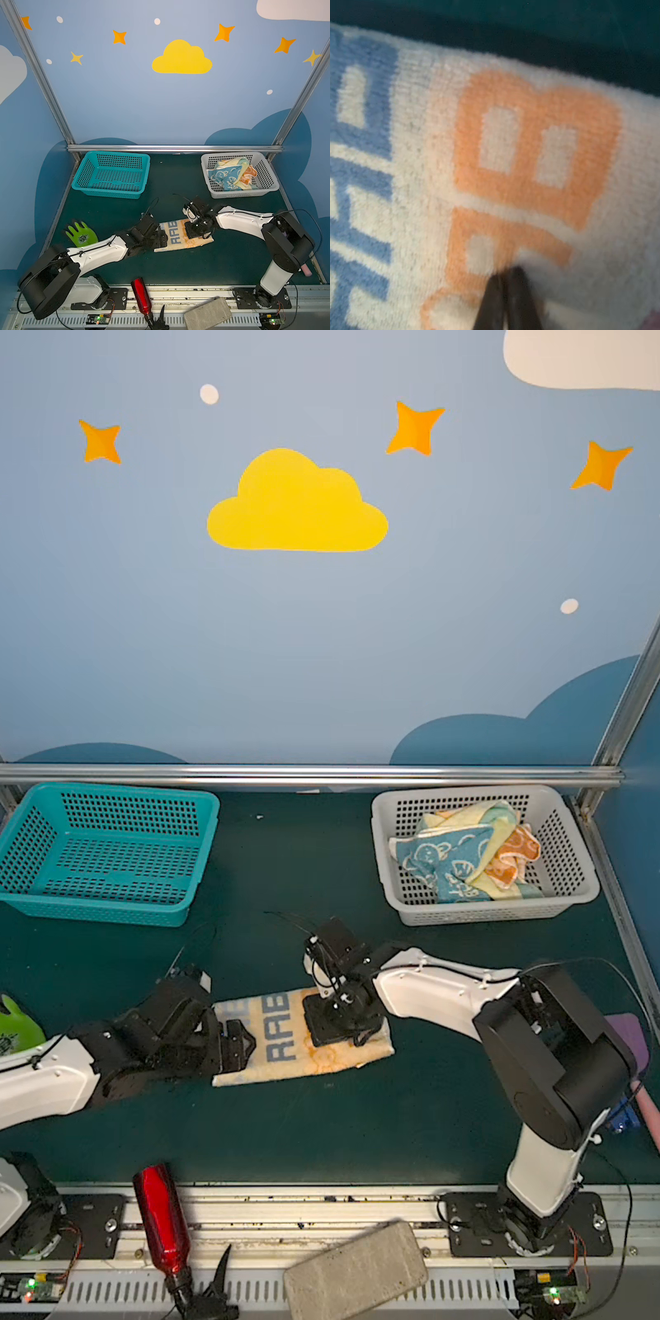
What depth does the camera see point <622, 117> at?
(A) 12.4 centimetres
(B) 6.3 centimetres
(B)

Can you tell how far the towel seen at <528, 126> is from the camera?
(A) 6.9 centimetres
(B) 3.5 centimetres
(A)

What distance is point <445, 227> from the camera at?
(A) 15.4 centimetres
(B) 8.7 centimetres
(B)

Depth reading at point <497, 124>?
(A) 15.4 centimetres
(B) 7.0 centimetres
(B)

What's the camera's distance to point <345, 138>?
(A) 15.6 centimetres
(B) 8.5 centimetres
(B)

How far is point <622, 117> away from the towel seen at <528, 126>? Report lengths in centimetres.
2.3 centimetres.

